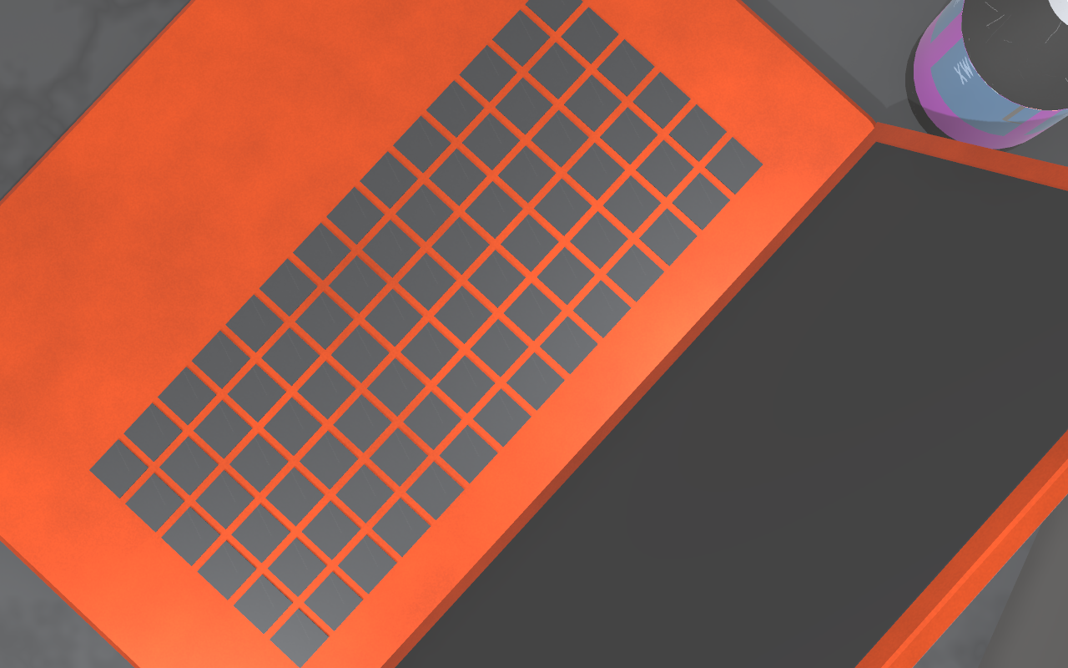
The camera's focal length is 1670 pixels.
- Tell me the depth offset from point (971, 459) to the laptop at pixel (521, 347). (Unit: inches)
= 6.5
- How far is point (761, 86) from me, looking through this camera (inches)?
= 25.7
- what is distance of point (62, 132) to the camera
(Unit: inches)
= 26.1
- i need the depth for point (575, 29)
(Unit: inches)
= 25.7
- i need the depth for point (919, 173)
(Unit: inches)
= 23.8
